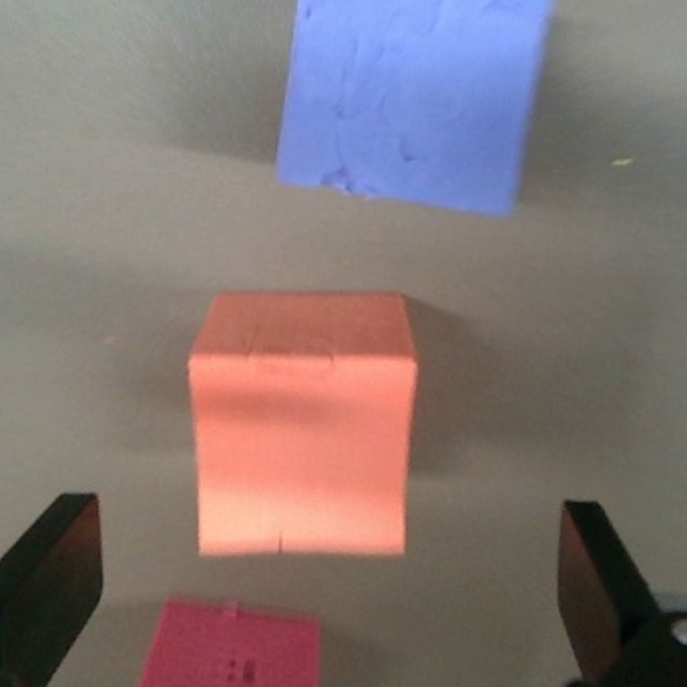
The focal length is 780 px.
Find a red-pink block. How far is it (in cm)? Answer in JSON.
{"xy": [232, 667], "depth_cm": 27.0}
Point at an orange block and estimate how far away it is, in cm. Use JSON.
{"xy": [304, 420], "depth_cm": 21.7}
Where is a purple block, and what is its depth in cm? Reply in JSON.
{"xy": [418, 77], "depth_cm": 19.1}
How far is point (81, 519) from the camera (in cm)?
14.0
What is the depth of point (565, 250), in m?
0.27
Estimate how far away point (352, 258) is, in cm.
26.2
